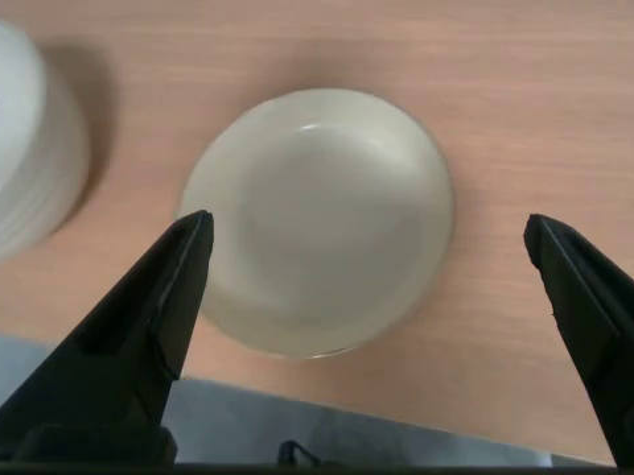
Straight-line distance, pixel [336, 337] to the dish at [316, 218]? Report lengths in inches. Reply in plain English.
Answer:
The direct distance between pixel [336, 337] and the dish at [316, 218] works out to 2.5 inches.
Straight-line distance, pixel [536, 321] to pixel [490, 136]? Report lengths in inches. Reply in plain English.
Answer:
The direct distance between pixel [536, 321] and pixel [490, 136] works out to 4.0 inches.
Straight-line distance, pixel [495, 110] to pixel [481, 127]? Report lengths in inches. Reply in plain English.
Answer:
The direct distance between pixel [495, 110] and pixel [481, 127] works out to 0.6 inches.
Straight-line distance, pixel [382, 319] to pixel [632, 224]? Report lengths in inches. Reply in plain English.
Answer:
The direct distance between pixel [382, 319] and pixel [632, 224] works out to 4.9 inches.
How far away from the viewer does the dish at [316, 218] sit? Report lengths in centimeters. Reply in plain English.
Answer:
From the viewpoint of this photo, the dish at [316, 218] is 23.2 centimeters away.
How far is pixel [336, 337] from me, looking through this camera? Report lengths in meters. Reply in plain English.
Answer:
The camera is separated from pixel [336, 337] by 0.203 meters.
